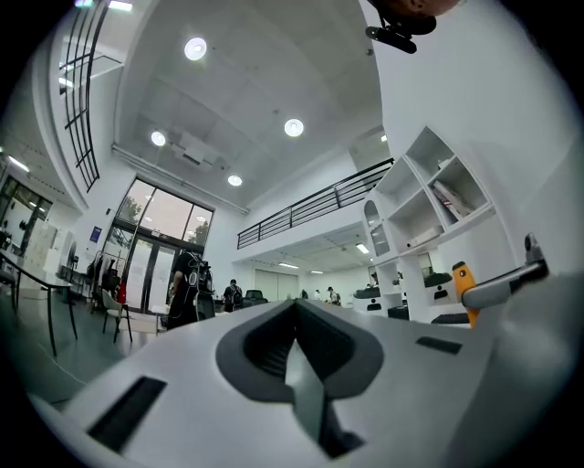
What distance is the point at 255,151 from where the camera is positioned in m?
4.447

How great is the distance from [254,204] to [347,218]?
4.308 meters

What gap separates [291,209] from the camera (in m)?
4.344

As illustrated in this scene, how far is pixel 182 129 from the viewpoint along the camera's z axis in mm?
3139

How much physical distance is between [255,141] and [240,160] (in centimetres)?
100.2

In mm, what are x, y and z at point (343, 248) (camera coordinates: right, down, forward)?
(1728, 544, 4482)

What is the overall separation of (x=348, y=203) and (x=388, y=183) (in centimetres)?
223.0

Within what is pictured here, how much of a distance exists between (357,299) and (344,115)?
490.4 centimetres

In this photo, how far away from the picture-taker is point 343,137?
12.033 feet

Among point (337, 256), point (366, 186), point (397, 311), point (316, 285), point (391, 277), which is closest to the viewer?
point (397, 311)

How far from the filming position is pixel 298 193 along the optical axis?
176.02 inches

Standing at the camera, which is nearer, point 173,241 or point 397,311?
point 397,311

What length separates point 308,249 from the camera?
4.752 metres

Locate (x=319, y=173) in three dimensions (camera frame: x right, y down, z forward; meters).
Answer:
(0.887, -1.931, 4.240)

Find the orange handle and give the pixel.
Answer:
(464, 281)

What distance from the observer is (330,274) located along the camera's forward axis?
636.0 centimetres

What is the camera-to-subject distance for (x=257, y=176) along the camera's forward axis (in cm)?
546.6

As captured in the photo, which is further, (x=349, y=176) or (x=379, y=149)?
(x=379, y=149)
